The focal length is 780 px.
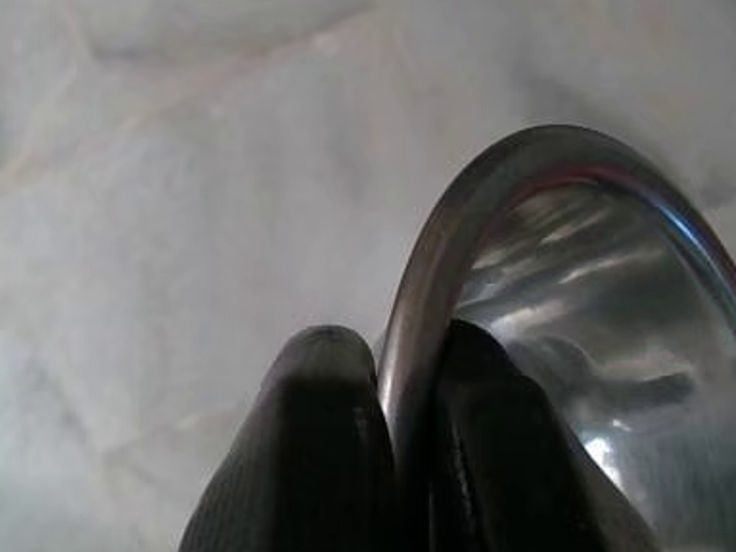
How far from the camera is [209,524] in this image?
0.208 feet

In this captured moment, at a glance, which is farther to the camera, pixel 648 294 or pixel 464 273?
pixel 648 294

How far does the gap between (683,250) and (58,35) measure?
0.651 m

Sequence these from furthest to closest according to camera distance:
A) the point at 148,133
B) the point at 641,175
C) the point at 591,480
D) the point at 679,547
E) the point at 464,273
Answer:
the point at 148,133, the point at 679,547, the point at 641,175, the point at 464,273, the point at 591,480

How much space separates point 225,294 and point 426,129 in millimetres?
231

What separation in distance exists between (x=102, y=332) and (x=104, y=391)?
0.051 m

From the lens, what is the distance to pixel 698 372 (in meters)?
0.165

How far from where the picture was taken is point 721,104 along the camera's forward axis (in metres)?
0.804

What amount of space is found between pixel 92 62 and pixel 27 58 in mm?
57

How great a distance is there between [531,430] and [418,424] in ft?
0.043

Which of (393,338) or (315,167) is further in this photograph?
(315,167)

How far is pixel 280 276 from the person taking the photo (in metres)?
0.676

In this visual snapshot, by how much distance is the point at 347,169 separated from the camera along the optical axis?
68.7 centimetres

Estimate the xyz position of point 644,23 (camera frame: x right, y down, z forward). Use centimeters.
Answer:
(27.7, -25.2, 79.8)

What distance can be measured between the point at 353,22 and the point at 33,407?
44.0 centimetres

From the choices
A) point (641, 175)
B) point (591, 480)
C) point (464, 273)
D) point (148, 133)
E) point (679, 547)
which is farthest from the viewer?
point (148, 133)

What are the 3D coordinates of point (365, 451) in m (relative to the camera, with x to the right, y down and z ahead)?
(0.000, 0.015, 0.065)

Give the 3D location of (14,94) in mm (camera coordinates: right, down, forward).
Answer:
(-309, -159, 668)

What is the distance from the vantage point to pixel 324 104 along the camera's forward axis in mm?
689

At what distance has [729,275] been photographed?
16.1 centimetres

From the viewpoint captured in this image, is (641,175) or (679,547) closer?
(641,175)

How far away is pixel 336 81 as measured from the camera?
2.274ft

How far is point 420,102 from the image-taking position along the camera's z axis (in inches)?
27.78
